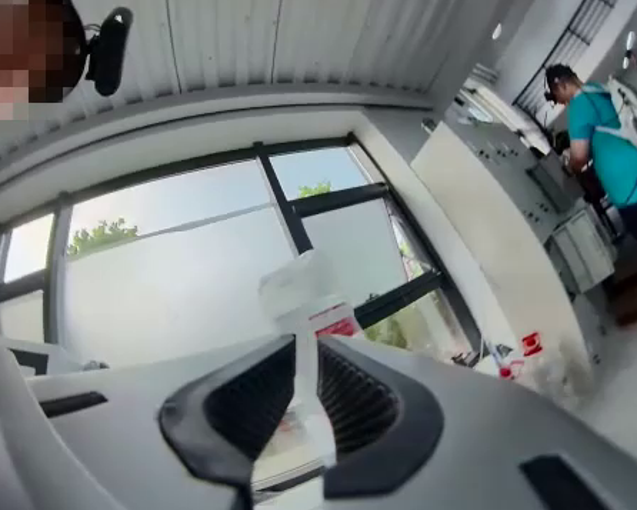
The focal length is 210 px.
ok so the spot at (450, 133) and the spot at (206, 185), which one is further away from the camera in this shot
spot at (206, 185)
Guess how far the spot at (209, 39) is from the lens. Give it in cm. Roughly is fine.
90
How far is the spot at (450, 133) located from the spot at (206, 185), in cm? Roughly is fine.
171
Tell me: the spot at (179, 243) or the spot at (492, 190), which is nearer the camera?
spot at (492, 190)
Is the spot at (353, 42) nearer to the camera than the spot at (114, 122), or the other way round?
spot at (114, 122)
